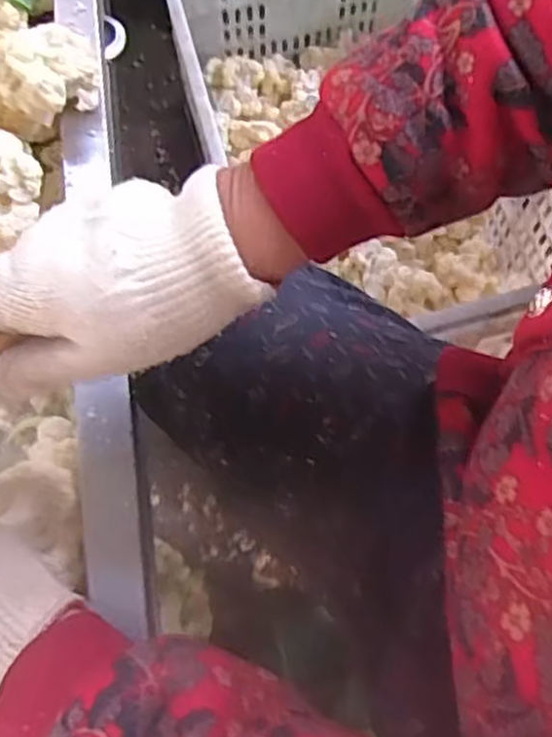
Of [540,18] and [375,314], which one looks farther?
[375,314]

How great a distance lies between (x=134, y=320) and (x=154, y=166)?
0.796 meters

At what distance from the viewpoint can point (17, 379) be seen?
35.1 centimetres

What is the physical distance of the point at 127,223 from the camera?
339mm

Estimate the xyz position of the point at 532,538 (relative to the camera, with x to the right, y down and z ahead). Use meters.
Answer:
(0.081, 0.053, 0.242)

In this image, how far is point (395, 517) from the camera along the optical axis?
421 mm

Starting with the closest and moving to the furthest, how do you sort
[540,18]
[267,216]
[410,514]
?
[540,18] < [267,216] < [410,514]

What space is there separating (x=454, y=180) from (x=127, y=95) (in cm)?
86.6

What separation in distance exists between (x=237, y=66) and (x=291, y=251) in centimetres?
72.1

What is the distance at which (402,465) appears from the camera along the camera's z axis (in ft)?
1.391

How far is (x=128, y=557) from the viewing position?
442 millimetres

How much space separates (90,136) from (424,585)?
1.209 feet

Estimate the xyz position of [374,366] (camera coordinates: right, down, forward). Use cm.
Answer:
(5.9, -0.2, 45.5)

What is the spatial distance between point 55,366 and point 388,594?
0.706 feet

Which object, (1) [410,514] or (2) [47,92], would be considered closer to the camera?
(1) [410,514]

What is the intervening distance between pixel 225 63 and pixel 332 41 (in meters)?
0.156

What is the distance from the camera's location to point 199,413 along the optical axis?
46.3 cm

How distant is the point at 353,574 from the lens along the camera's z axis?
0.431m

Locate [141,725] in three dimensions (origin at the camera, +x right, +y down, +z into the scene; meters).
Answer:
(-0.054, 0.143, 0.323)

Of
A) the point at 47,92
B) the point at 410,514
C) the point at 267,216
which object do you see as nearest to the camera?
the point at 267,216

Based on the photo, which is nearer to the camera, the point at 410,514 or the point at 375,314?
the point at 410,514

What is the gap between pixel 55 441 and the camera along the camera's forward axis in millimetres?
497

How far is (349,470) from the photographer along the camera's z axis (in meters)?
0.431
